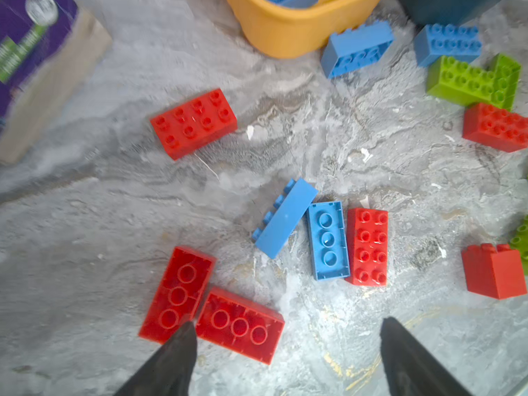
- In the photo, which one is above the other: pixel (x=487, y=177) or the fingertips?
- In the photo, pixel (x=487, y=177) is above the fingertips.
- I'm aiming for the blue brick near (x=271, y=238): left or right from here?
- In this image, the blue brick near (x=271, y=238) sits on the gripper's left.
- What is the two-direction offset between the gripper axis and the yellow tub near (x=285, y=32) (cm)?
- To line the gripper up with the yellow tub, it should move 0.0 cm left and 11.6 cm up.
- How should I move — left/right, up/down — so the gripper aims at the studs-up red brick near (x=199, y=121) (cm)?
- Relative to where the gripper currently aims, the studs-up red brick near (x=199, y=121) lies 7.4 cm left and 5.3 cm up.
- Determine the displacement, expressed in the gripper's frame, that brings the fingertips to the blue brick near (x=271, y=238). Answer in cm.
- The fingertips will meet the blue brick near (x=271, y=238) after a gripper-frame move of 1.2 cm left, 2.2 cm down and 9.1 cm forward.
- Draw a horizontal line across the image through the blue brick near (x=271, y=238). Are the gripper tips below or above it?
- The gripper tips appear below the blue brick near (x=271, y=238) in the image.
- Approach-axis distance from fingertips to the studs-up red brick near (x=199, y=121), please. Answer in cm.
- In the pointing direction, the distance still to close between the jaws and the studs-up red brick near (x=199, y=121) is 14.4 cm.
